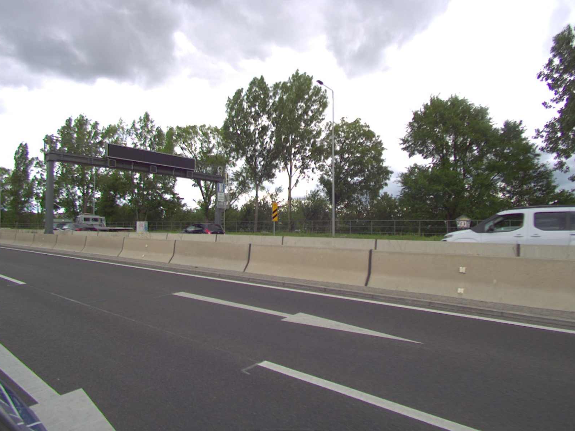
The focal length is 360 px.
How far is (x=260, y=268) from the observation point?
9087 millimetres

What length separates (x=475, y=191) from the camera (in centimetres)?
2613

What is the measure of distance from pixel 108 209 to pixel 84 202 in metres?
10.1

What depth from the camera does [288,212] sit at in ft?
154

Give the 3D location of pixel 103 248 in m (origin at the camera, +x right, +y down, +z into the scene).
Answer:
(-7.65, 1.31, 14.95)

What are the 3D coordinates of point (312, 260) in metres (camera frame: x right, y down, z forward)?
(0.58, 1.00, 8.21)

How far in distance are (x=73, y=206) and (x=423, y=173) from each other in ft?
211

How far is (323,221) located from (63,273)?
3128 cm

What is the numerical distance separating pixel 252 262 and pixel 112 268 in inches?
210

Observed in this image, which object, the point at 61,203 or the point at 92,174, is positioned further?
the point at 61,203

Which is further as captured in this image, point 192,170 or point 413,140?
point 192,170

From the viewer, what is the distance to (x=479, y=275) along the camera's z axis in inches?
237

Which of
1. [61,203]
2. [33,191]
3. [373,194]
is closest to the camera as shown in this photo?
[373,194]

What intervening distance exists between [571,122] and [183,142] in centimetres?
3632

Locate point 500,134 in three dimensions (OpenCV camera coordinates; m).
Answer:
(16.58, -6.14, 27.83)

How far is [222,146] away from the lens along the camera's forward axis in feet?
147

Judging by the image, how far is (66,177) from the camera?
61.2 meters

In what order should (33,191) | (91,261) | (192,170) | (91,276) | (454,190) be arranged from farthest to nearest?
1. (33,191)
2. (192,170)
3. (454,190)
4. (91,261)
5. (91,276)

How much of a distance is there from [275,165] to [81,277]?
32620 mm

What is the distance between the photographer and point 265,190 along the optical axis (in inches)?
1929

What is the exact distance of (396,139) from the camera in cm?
2954

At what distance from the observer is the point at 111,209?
2417 inches

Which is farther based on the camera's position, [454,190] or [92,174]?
[92,174]
